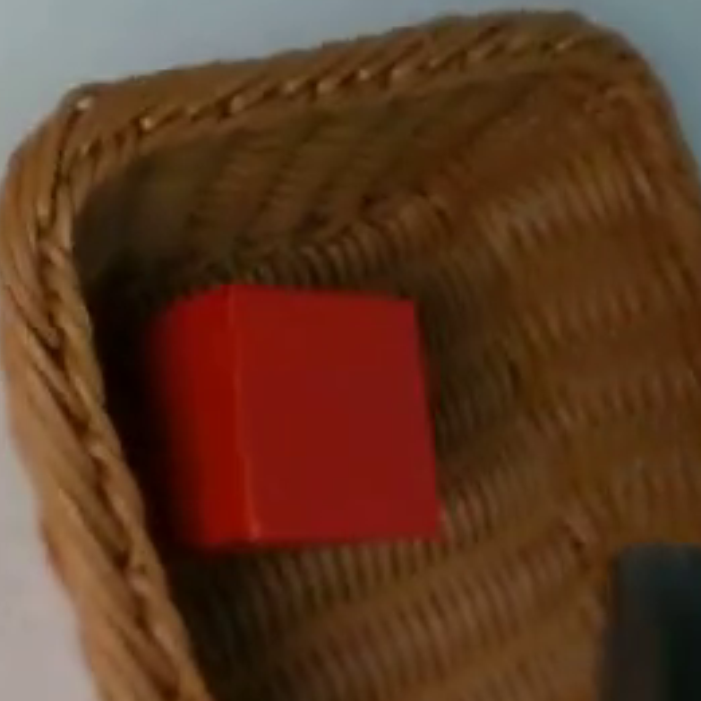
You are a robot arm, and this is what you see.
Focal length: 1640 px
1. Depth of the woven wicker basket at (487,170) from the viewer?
Looks like 42.4 cm.
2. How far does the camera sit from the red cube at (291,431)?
Roughly 33.8 cm.
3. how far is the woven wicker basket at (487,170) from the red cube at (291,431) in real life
Around 11.4 cm, point to point.
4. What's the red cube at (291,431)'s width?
I'd estimate 6.0 cm.
